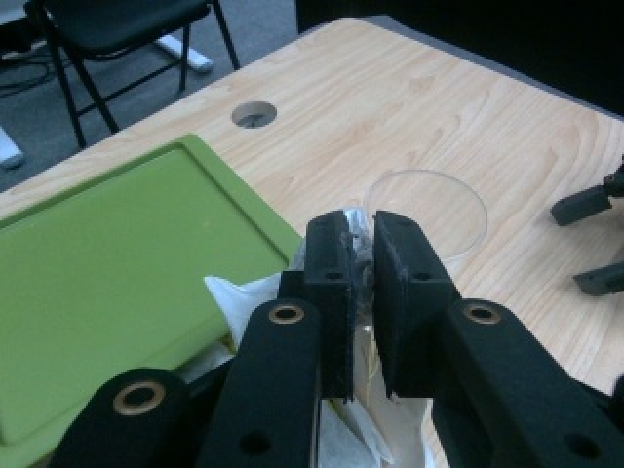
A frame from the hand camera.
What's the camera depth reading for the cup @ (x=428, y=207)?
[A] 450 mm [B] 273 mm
[B]

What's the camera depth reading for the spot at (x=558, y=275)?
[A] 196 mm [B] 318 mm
[B]

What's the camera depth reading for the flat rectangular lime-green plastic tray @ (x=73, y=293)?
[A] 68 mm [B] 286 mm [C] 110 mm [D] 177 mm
[D]

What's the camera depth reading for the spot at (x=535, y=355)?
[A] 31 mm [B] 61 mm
[B]

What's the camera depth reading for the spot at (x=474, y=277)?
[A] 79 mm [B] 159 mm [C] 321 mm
[C]

